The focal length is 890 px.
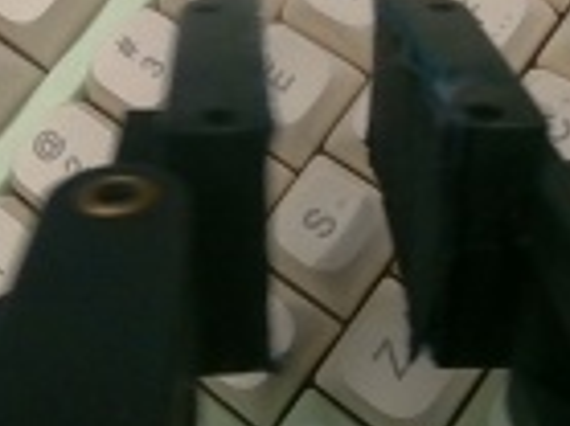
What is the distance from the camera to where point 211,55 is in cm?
9.9

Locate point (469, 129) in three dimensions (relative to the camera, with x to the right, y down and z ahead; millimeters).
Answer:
(17, -8, 81)

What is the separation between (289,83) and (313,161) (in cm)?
1.5

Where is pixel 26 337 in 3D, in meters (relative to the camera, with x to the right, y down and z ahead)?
(-0.018, 0.008, 0.062)

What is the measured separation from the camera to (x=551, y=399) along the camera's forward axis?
0.08 m

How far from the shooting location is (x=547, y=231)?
0.255 feet

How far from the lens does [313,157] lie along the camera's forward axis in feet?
0.48

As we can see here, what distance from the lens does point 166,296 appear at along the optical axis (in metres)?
0.07

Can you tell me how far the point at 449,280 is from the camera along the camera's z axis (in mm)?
87

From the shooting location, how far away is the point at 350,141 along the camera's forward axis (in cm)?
14.6

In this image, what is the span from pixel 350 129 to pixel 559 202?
0.07 m

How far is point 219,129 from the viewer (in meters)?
0.08

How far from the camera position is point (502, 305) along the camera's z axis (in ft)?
0.29

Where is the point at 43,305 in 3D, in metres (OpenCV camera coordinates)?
(-0.018, 0.007, 0.065)
